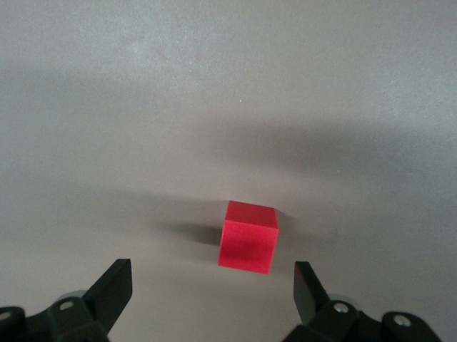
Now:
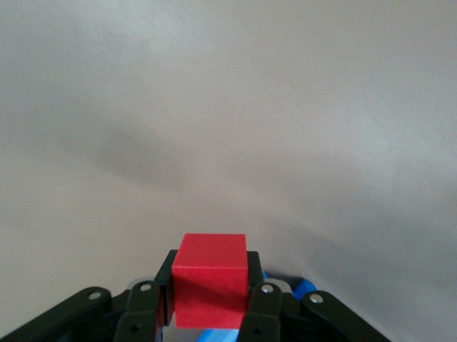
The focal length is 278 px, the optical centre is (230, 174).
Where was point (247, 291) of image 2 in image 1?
on the gripper
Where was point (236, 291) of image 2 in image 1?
moved
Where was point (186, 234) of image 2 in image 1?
moved
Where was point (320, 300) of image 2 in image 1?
on the gripper
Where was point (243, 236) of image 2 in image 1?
moved
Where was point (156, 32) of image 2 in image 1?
[383, 53]
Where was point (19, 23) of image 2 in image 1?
[168, 110]
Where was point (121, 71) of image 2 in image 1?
[333, 129]
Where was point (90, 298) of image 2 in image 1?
on the gripper
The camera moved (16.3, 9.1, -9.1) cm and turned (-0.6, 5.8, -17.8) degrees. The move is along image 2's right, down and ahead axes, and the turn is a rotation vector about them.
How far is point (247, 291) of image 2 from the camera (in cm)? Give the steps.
Match in image 1: it moves with the camera, so can't triangulate
Estimated depth: about 12.5 cm
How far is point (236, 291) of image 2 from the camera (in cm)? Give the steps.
Match in image 1: it moved, so can't triangulate
Estimated depth: about 12.4 cm
